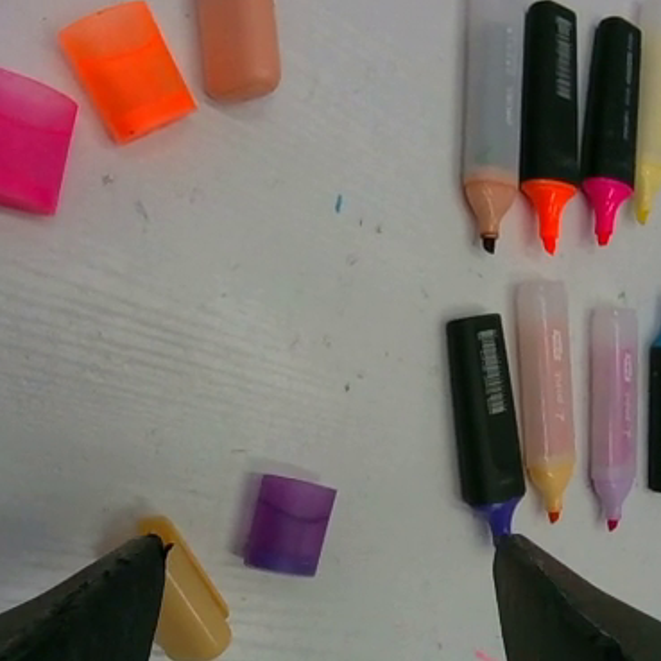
The pens at (549, 99) is how far from the camera?
=> 276 mm
The amber cap at (190, 611) is how far from the camera?
=> 203 mm
The orange cap at (128, 72) is how far from the camera?
=> 188 mm
The purple cap at (289, 522) is how far from the camera?
=> 226 mm
The pink cap at (13, 138) is how far from the camera?
=> 175 mm
The peach cap at (237, 42) is how far from the camera?
=> 201 mm
Work out how far left or right the pens at (549, 99) is from the claw.
=> right by 78 mm
